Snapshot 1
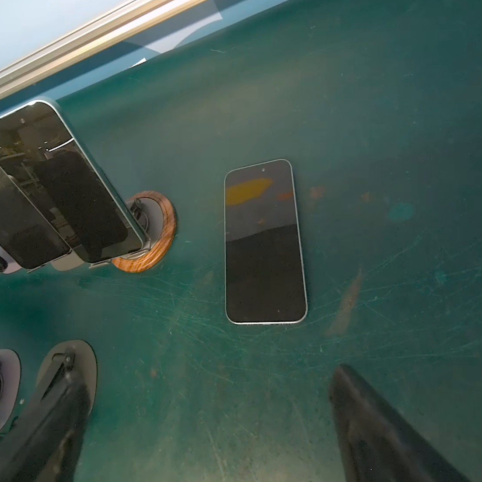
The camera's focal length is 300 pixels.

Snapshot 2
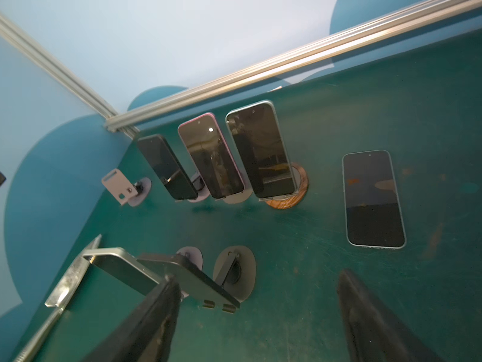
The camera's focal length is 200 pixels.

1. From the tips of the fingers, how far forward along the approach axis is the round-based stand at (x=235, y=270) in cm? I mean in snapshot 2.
16.7 centimeters.
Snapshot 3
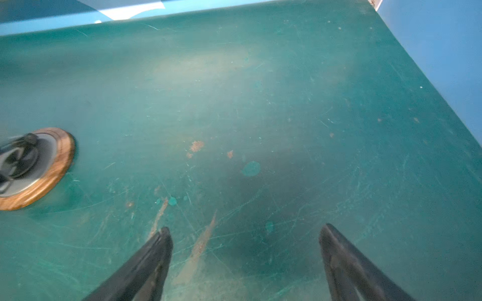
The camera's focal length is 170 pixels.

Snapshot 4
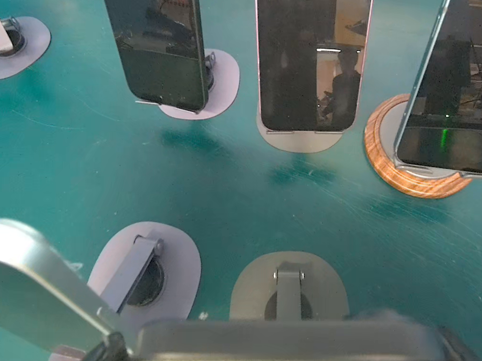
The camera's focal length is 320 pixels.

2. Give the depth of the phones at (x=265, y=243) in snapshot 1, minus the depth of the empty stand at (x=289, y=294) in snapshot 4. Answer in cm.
6.3 centimeters.
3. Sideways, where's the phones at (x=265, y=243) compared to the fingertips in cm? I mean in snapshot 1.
Right 6.0 centimeters.
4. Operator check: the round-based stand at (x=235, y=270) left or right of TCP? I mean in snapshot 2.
Left.
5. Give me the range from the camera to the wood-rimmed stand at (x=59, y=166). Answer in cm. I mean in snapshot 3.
19.1 centimeters.
